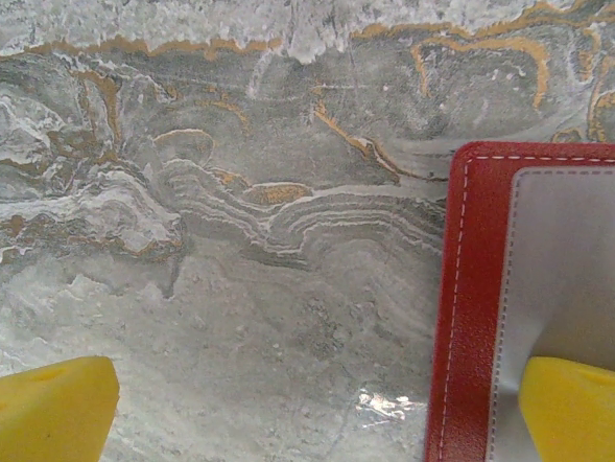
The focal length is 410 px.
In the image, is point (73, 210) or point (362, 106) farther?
point (73, 210)

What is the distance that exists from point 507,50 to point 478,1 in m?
0.012

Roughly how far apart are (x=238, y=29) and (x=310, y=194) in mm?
44

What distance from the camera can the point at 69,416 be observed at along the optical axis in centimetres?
7.8

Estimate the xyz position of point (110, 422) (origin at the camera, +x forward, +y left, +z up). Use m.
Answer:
(0.093, 0.045, -0.043)

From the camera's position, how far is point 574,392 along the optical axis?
75 millimetres

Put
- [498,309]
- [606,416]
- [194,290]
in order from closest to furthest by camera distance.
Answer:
1. [606,416]
2. [498,309]
3. [194,290]

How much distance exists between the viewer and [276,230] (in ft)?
0.343

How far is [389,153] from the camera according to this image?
0.314 ft

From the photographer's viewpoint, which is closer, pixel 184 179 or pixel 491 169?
pixel 491 169

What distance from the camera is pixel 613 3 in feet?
0.269

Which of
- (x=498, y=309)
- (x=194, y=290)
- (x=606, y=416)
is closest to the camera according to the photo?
(x=606, y=416)

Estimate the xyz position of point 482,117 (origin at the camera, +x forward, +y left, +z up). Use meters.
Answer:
(0.090, -0.039, 0.025)

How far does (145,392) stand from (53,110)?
0.084 m

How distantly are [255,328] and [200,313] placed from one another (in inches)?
0.62

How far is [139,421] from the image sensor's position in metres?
0.122

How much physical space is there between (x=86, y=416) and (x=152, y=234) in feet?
0.152

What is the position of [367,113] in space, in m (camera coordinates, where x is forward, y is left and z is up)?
(0.095, -0.014, 0.028)

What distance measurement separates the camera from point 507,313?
9.1cm

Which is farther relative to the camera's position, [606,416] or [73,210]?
[73,210]

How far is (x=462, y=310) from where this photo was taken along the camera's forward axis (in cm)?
9.3

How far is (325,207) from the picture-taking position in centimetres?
10.1

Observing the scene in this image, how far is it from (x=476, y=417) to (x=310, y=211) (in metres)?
0.064
